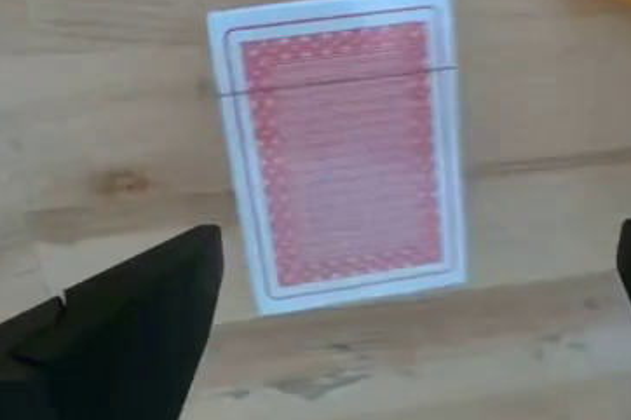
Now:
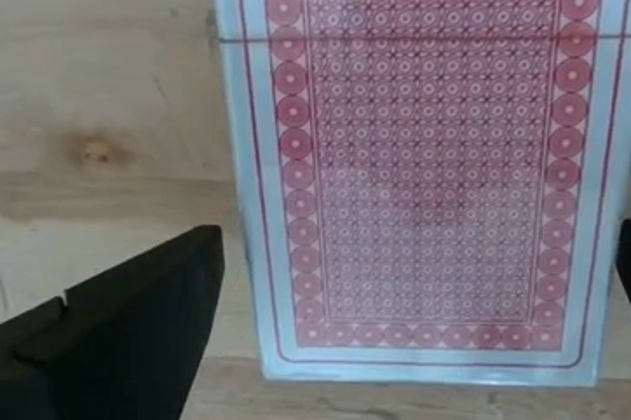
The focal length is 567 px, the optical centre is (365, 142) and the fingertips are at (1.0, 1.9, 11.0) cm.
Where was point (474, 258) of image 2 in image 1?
[383, 209]
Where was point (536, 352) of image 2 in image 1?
[428, 265]
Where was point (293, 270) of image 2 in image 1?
[274, 235]
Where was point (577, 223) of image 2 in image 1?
[439, 177]
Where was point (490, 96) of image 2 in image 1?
[377, 110]
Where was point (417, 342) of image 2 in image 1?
[356, 271]
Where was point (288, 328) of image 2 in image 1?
[273, 276]
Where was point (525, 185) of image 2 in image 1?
[405, 159]
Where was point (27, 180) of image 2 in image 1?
[68, 213]
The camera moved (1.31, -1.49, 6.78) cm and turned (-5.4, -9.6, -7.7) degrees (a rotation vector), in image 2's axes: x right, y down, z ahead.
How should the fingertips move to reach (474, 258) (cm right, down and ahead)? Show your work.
Match in image 1: (383, 209)
Lens distortion: small
With the camera's turn undone = (383, 209) rotated by (5.4, 9.6, 7.7) degrees = (473, 164)
Parallax in y = 164 - 258 = -94 px
Pixels from centre = 164 - 142 = 22 px
Depth = (focal length × move down - pixels from centre × move ahead) / parallax = (567 × (-1.49) - 22 × 6.78) / (-94) = (-844.83 - 149.16) / (-94) = -993.99 / (-94) = 10.6 cm
Right of the camera = (x - centre x) × depth / focal length = (474 - 365) × 10.6 / 567 = 2.0 cm
Down from the camera = (y - centre y) × depth / focal length = (258 - 142) × 10.6 / 567 = 2.2 cm
Offset = (right, down, depth) - fingertips = (2.0, 2.2, 10.6) - (1.0, 1.9, 11.0) = (1.0, 0.3, -0.4) cm
Would closing now pinch that exact spot? yes
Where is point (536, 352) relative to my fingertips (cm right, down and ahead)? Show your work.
Match in image 1: (428, 265)
Lens distortion: small
With the camera's turn undone = (428, 265) rotated by (5.4, 9.6, 7.7) degrees = (511, 227)
Parallax in y = 227 - 352 = -125 px
Pixels from centre = 227 - 142 = 85 px
Depth = (focal length × move down - pixels from centre × move ahead) / parallax = (567 × (-1.49) - 85 × 6.78) / (-125) = (-844.83 - 576.3) / (-125) = -1421.13 / (-125) = 11.4 cm
Right of the camera = (x - centre x) × depth / focal length = (536 - 365) × 11.4 / 567 = 3.4 cm
Down from the camera = (y - centre y) × depth / focal length = (352 - 142) × 11.4 / 567 = 4.2 cm
Offset = (right, down, depth) - fingertips = (3.4, 4.2, 11.4) - (1.0, 1.9, 11.0) = (2.4, 2.3, 0.4) cm
Would closing now pinch that exact spot? no
